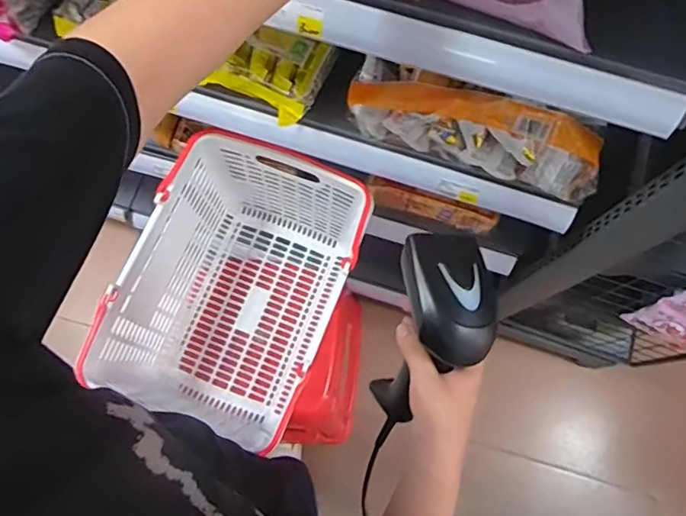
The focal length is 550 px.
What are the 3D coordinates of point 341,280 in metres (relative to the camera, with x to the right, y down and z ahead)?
(-0.002, 0.033, 0.789)

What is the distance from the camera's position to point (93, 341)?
0.78 metres

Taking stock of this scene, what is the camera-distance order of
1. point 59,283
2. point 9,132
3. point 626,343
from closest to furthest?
point 9,132 → point 59,283 → point 626,343

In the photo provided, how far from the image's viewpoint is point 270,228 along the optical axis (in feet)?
3.46

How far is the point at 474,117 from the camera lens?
675 mm

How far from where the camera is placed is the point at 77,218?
305 mm

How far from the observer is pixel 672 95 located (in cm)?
50.3

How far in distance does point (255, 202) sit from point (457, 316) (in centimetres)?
71.4

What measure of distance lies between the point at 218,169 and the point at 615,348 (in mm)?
987

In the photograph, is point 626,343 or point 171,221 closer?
point 171,221

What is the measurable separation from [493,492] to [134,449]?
1.51 m

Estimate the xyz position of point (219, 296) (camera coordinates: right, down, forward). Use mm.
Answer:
(-229, 72, 1014)

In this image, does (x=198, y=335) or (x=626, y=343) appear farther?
(x=626, y=343)

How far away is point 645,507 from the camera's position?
54.84 inches

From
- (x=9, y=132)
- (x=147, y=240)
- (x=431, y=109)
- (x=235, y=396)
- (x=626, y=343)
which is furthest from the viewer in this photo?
(x=626, y=343)

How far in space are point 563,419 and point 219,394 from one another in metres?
1.15

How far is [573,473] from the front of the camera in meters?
1.47

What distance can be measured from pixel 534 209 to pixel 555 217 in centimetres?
2.9

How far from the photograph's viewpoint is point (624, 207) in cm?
67.1

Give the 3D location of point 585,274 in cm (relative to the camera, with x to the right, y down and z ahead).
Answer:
(39.2, 2.7, 88.4)

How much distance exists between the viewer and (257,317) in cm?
100.3

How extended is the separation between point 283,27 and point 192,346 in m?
0.63
